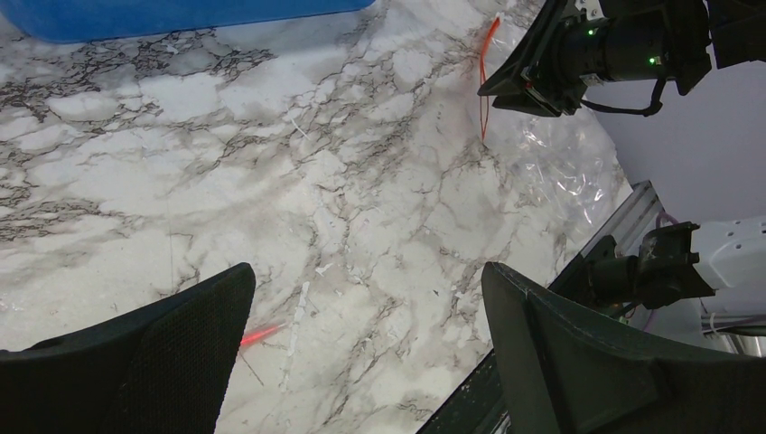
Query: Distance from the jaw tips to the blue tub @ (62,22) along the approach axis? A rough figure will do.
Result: Looks like 19 cm.
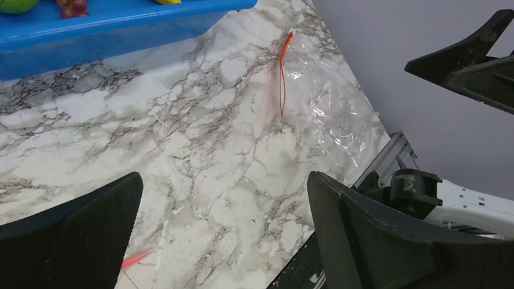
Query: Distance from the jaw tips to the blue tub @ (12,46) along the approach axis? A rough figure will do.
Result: Looks like 13 cm.
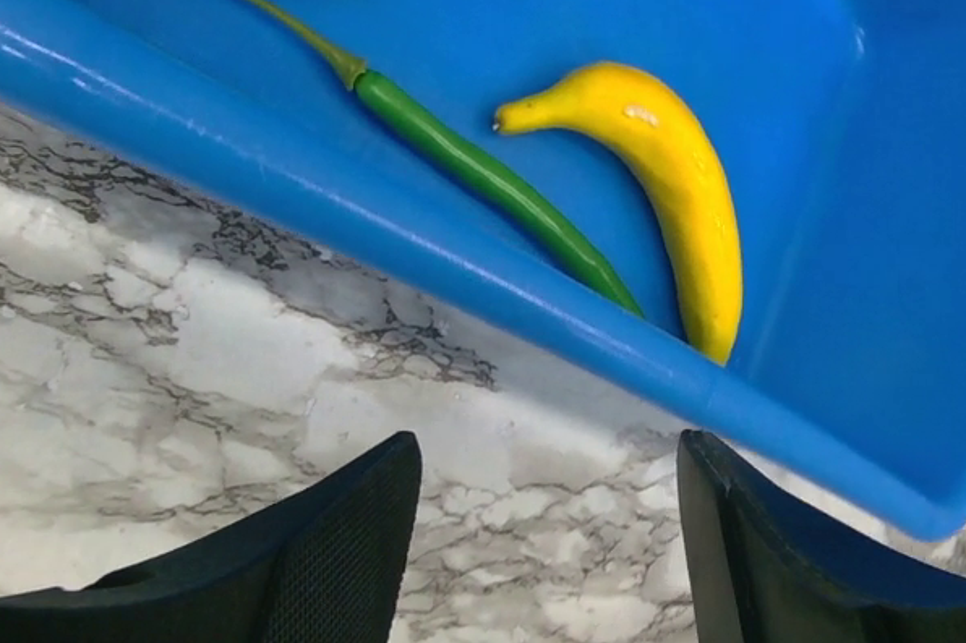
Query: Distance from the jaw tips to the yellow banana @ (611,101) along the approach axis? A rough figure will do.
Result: Looks like 17 cm.
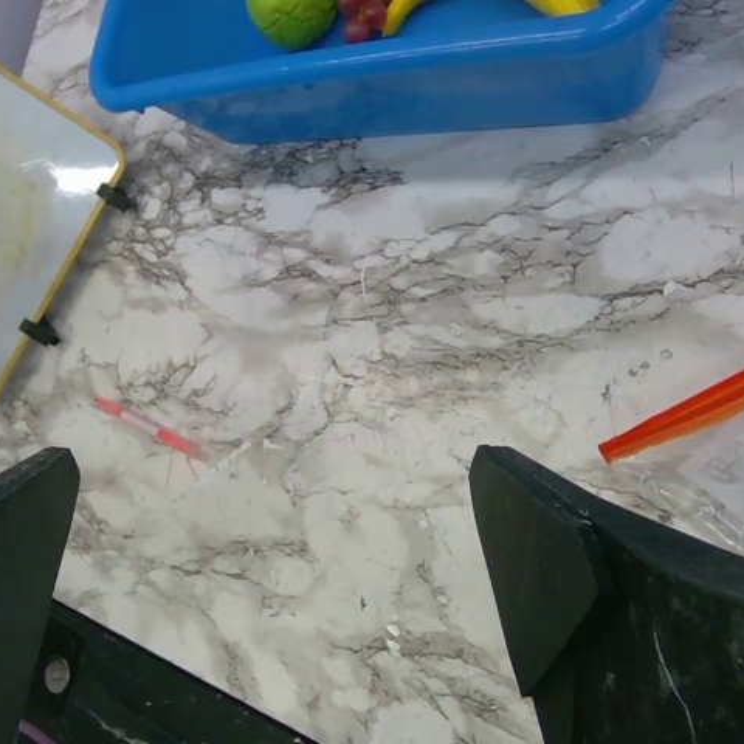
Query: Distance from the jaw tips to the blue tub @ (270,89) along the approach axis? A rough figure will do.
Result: Looks like 30 cm.
